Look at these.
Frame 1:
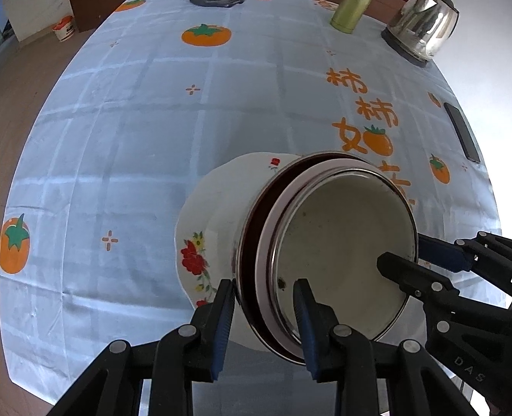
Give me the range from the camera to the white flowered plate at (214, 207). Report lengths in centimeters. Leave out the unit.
20.8

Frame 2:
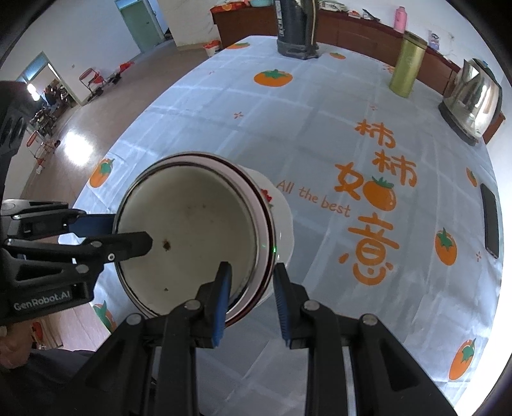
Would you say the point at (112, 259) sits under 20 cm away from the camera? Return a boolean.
True

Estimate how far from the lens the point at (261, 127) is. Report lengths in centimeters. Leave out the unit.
31.0

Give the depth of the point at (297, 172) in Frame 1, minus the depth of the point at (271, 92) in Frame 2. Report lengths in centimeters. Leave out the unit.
-22.9

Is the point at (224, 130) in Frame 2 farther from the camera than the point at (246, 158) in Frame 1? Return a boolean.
True

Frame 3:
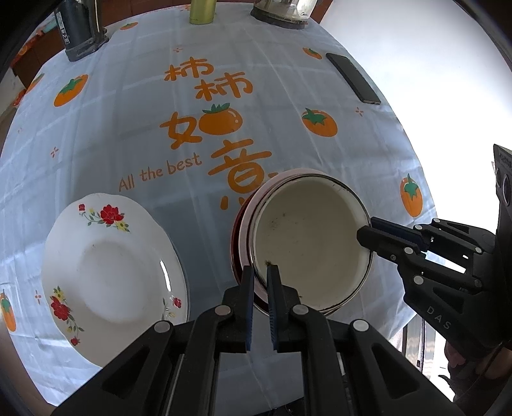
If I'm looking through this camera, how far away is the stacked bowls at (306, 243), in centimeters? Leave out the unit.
18.1

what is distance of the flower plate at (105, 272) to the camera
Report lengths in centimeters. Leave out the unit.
15.4

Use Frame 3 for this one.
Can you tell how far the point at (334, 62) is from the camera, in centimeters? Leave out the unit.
31.7

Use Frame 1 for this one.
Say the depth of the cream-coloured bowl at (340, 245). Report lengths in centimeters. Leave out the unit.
16.1

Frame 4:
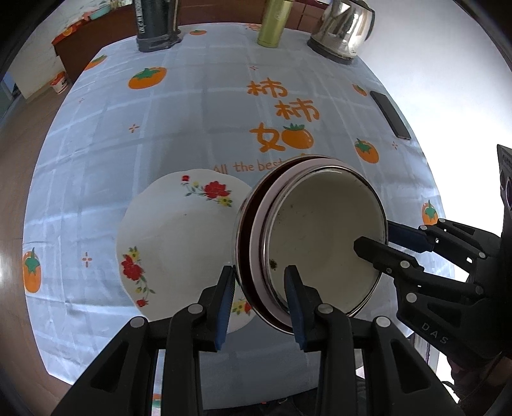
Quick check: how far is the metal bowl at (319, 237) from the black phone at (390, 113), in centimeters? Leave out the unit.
48.4

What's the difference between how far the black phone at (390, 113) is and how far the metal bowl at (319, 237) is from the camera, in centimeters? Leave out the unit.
22.2

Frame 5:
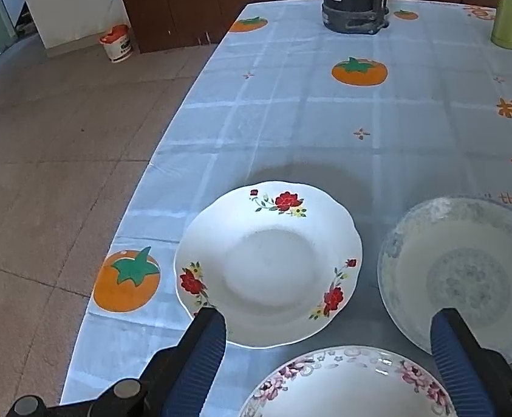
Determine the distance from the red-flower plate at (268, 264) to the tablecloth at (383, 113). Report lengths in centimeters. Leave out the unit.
27.0

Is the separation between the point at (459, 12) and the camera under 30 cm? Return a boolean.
False

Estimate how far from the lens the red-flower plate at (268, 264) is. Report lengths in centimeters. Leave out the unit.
36.7

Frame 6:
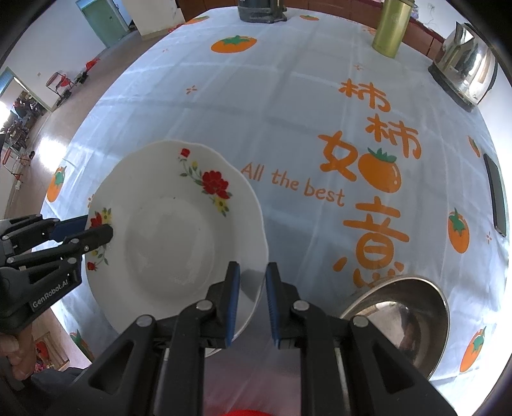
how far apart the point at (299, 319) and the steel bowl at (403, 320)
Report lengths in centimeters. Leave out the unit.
15.8

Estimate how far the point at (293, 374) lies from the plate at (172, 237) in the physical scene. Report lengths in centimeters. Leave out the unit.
16.9

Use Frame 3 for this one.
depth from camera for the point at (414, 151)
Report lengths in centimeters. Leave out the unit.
32.9

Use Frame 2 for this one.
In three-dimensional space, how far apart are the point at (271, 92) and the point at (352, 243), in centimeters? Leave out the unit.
32.9

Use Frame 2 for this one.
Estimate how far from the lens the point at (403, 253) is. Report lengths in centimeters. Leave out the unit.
19.9

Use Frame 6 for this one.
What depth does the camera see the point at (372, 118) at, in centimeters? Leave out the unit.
19.0

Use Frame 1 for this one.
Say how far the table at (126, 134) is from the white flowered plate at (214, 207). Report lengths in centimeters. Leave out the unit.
16.5

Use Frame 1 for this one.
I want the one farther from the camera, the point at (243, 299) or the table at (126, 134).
table at (126, 134)

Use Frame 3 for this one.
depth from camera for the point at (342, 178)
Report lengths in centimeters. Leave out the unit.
25.3

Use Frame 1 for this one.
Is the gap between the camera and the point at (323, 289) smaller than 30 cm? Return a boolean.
True

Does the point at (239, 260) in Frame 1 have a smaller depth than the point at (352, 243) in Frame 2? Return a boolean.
True

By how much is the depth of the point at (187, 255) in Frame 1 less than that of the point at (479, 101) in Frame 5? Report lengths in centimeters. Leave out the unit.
27.7

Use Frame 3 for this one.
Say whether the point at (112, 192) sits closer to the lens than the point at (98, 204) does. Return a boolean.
False

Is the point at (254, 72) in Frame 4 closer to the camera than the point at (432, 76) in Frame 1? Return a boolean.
True

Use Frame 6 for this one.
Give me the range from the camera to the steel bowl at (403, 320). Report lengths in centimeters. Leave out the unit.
13.0

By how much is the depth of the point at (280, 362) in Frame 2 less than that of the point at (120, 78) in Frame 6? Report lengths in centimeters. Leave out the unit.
12.1

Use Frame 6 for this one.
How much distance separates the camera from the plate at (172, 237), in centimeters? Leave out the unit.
15.9

